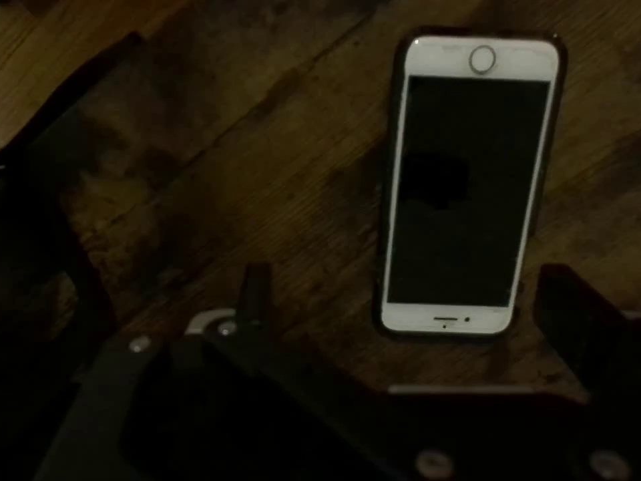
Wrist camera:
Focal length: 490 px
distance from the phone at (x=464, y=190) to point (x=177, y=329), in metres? 0.157
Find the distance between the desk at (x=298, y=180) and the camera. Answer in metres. 0.228
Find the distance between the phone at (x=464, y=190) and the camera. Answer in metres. 0.221
